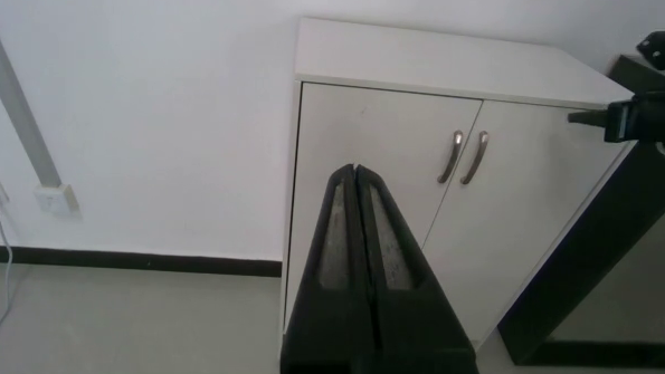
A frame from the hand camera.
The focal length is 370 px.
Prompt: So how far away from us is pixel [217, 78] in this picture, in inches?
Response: approx. 27.1 inches

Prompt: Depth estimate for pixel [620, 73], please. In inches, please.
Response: approx. 27.4 inches

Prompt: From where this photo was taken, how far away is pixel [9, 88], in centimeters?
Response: approx. 66.9 centimeters

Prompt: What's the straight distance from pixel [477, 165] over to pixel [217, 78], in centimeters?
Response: approx. 48.7 centimeters

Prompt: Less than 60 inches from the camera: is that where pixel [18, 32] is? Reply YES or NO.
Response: YES

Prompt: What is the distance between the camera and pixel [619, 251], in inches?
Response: approx. 26.1 inches

